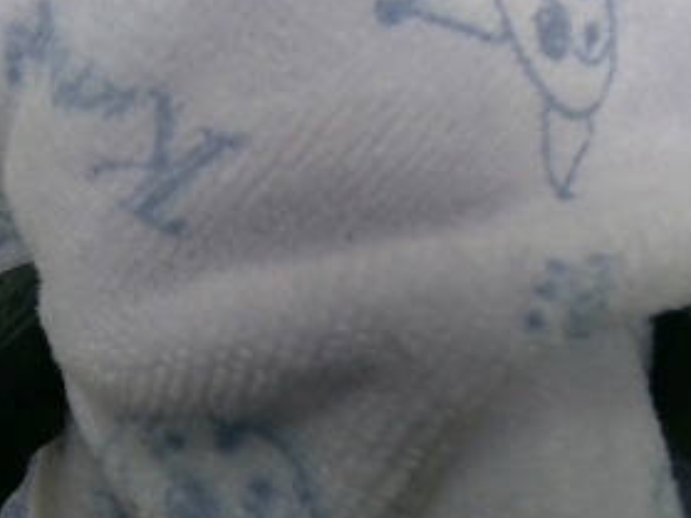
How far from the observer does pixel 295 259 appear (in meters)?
0.06

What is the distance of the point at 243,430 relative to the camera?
2.45 inches

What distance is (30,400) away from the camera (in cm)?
7.1

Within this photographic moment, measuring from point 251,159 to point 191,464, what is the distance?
37mm

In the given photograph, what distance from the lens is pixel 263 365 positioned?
2.29 inches

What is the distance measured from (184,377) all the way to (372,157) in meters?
0.03

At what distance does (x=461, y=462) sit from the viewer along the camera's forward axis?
0.209 feet

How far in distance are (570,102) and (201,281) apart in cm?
4.7

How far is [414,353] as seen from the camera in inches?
2.32

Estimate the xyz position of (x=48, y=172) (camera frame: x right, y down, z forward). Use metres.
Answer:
(-0.036, -0.011, 0.062)

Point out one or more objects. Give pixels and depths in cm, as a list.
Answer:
- towel (352, 281): 5.9 cm

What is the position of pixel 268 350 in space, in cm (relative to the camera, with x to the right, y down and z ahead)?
(-0.8, 1.0, 5.8)

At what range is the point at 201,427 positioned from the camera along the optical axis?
62mm

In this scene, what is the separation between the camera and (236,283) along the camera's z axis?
2.35 inches

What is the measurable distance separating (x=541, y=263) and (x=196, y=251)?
0.04 meters
